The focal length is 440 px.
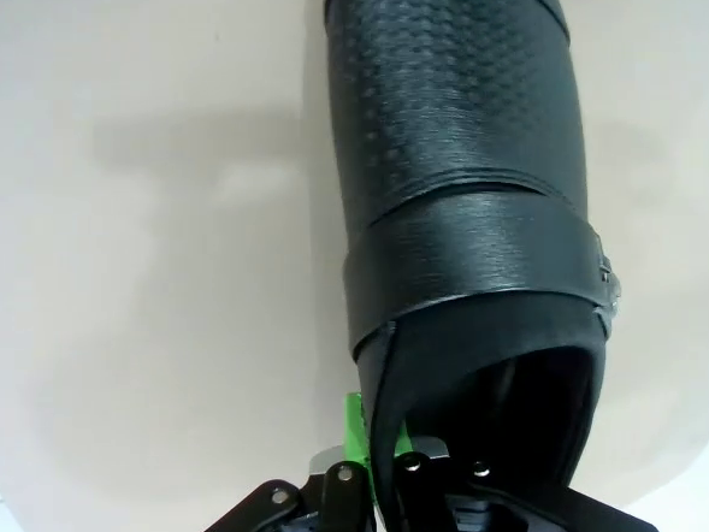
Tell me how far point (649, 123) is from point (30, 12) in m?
0.295

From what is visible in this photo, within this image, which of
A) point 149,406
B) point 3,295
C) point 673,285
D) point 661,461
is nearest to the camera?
point 3,295

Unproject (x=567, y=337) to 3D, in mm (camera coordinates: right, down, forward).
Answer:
(49, 16, 91)

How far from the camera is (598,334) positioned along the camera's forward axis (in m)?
0.098

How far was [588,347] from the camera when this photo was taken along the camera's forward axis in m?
0.097

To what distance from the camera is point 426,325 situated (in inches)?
3.66

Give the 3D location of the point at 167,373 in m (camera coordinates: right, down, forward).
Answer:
(-0.079, 0.045, 0.171)

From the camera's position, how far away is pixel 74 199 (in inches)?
5.52

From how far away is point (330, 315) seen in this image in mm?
180

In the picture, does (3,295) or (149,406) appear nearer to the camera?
(3,295)

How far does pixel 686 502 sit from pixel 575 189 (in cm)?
54.8

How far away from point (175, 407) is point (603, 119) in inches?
9.61

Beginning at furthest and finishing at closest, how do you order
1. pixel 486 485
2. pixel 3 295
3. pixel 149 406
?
pixel 149 406 → pixel 3 295 → pixel 486 485

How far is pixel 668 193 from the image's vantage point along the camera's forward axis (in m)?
0.209

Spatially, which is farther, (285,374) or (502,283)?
(285,374)

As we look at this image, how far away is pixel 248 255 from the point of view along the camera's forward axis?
6.47 inches

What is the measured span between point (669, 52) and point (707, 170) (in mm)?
83

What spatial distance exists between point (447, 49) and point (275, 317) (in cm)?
12.0

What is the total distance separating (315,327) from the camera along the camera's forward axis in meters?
0.180

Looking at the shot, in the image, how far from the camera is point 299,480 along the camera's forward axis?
204mm

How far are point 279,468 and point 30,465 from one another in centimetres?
13.7

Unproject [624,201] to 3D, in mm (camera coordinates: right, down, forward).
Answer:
(144, -35, 202)

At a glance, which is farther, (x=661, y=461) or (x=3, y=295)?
(x=661, y=461)
